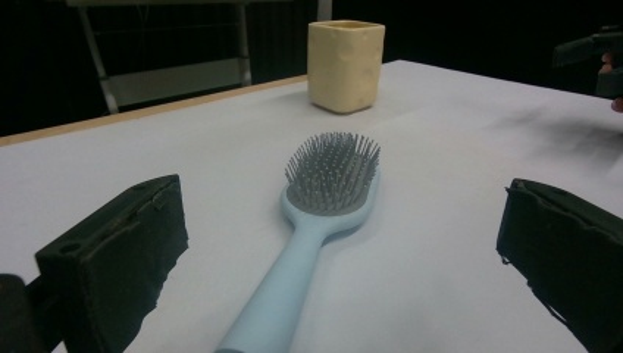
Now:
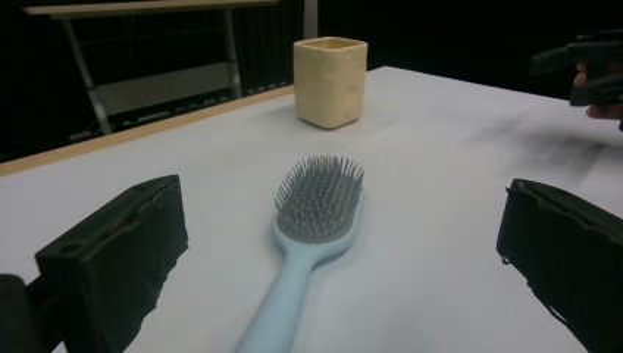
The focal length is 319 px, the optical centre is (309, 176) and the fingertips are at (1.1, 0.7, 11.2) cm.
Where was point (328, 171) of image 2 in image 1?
[342, 144]
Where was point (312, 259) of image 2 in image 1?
[322, 232]
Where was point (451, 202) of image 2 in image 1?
[470, 185]
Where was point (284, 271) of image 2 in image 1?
[291, 244]
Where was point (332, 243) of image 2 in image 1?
[345, 217]
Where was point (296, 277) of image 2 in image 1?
[305, 248]
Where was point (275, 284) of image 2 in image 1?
[283, 254]
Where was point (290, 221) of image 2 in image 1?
[301, 191]
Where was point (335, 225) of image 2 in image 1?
[349, 198]
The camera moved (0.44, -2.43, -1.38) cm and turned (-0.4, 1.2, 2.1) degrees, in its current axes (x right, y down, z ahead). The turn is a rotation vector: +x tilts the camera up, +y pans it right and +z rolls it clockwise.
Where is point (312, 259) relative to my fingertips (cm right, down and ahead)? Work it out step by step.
In image 1: (322, 232)
Lens distortion: small
With the camera's turn undone = (322, 232) rotated by (0.4, -1.2, -2.1) degrees = (317, 229)
Parallax in y = 229 − 259 = -30 px
Pixels from centre = 229 − 176 = 53 px
Depth = (focal length × move down − pixels from centre × move ahead) / parallax = (319 × (-2.43) − 53 × (-1.38)) / (-30) = (-775.17 − (-73.14)) / (-30) = -702.03 / (-30) = 23.4 cm
Right of the camera = (x − centre x) × depth / focal length = (312 − 309) × 23.4 / 319 = 0.2 cm
Down from the camera = (y − centre y) × depth / focal length = (259 − 176) × 23.4 / 319 = 6.1 cm
From the fingertips = (right, down, depth) − fingertips = (0.2, 6.1, 23.4) − (1.1, 0.7, 11.2) = (-0.9, 5.4, 12.2) cm
Between the fingers? no
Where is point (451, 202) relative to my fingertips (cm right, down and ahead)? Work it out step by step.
In image 1: (470, 185)
Lens distortion: small
With the camera's turn undone = (470, 185) rotated by (0.4, -1.2, -2.1) degrees = (462, 177)
Parallax in y = 177 − 202 = -25 px
Pixels from centre = 177 − 176 = 1 px
Depth = (focal length × move down − pixels from centre × move ahead) / parallax = (319 × (-2.43) − 1 × (-1.38)) / (-25) = (-775.17 − (-1.38)) / (-25) = -773.79 / (-25) = 31.0 cm
Right of the camera = (x − centre x) × depth / focal length = (451 − 309) × 31.0 / 319 = 13.8 cm
Down from the camera = (y − centre y) × depth / focal length = (202 − 176) × 31.0 / 319 = 2.5 cm
From the fingertips = (right, down, depth) − fingertips = (13.8, 2.5, 31.0) − (1.1, 0.7, 11.2) = (12.7, 1.8, 19.8) cm
Between the fingers? no
